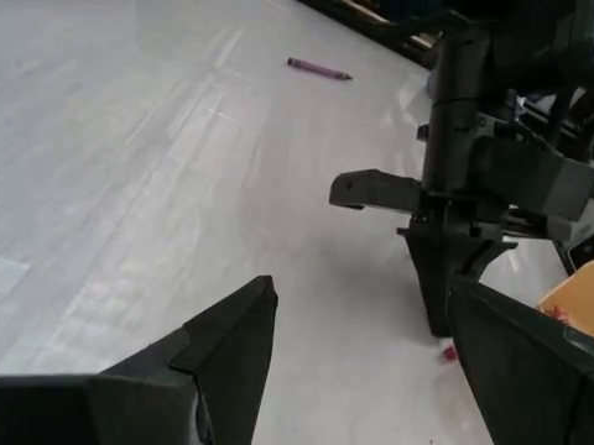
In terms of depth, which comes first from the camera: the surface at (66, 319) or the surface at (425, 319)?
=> The surface at (66, 319).
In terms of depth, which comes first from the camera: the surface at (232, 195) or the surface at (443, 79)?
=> The surface at (443, 79).
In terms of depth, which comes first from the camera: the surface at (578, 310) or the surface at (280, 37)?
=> The surface at (578, 310).
